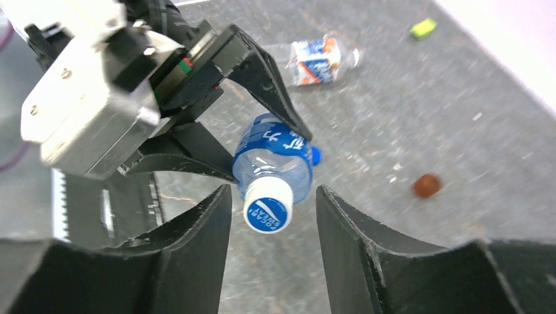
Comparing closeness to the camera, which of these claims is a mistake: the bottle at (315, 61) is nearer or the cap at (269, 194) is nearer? The bottle is nearer
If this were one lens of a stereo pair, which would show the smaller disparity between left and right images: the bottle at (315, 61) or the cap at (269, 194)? The bottle
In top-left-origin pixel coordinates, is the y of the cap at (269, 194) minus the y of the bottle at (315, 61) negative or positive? Positive
